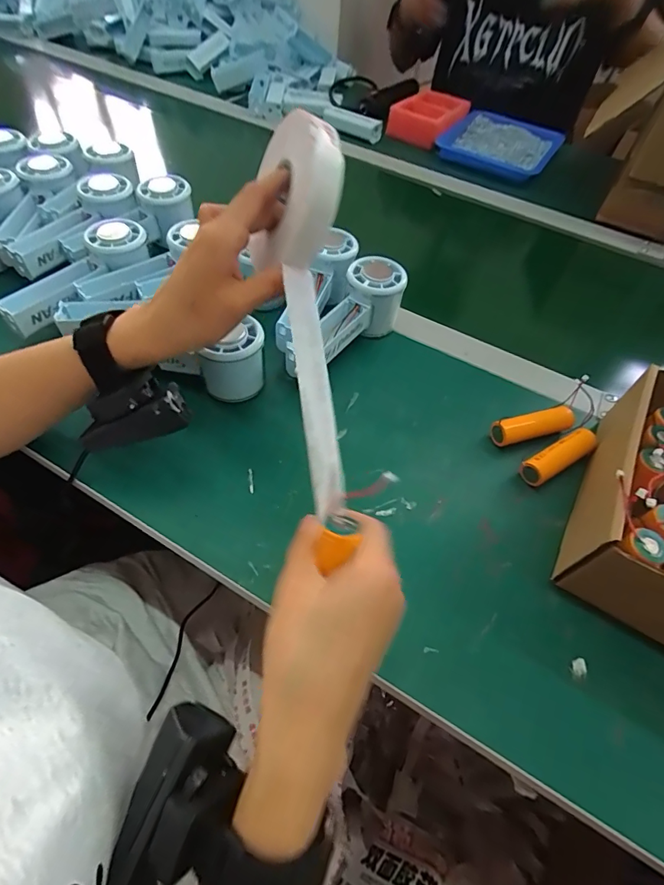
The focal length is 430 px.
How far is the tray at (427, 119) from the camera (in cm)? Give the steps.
Endpoints: (385, 133), (469, 103)
True span ≈ 16.0 cm
Span in pixels = √((469 − 385)² + (133 − 103)²) = 89 px
Depth = focal length × true span / span in pixels = 430 × 16.0 / 89 = 77.3 cm
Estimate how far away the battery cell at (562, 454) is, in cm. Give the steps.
Endpoints: (522, 479), (594, 432)
True span ≈ 7.3 cm
Span in pixels = √((594 − 522)² + (479 − 432)²) = 86 px
Depth = focal length × true span / span in pixels = 430 × 7.3 / 86 = 36.5 cm
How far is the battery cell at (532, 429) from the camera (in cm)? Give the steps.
Endpoints: (489, 436), (574, 415)
True span ≈ 7.7 cm
Span in pixels = √((574 − 489)² + (436 − 415)²) = 88 px
Depth = focal length × true span / span in pixels = 430 × 7.7 / 88 = 37.6 cm
